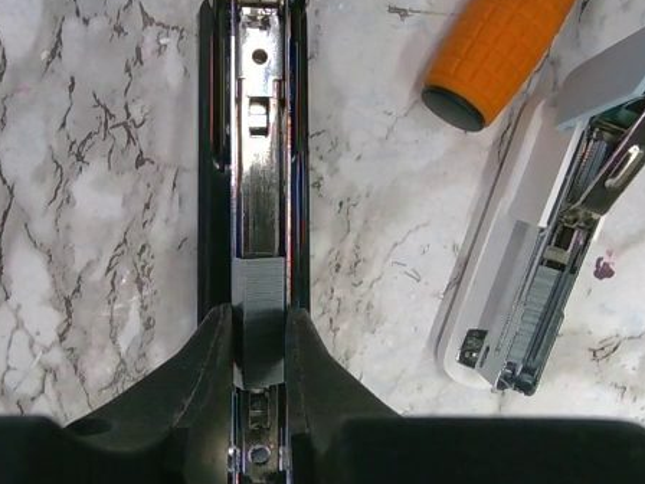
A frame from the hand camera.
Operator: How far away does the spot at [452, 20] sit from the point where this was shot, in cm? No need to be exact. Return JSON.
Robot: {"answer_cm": 18}
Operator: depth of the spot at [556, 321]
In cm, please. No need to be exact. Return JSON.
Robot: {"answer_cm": 18}
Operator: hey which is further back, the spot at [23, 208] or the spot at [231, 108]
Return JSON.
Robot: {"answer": "spot at [23, 208]"}
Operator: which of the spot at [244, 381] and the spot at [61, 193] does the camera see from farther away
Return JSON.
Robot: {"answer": "spot at [61, 193]"}
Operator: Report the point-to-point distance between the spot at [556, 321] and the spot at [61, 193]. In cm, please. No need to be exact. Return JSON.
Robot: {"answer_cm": 16}
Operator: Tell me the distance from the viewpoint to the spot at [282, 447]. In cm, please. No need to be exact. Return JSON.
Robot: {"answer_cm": 16}
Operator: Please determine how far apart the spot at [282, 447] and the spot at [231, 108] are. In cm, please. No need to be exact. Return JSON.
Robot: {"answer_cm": 9}
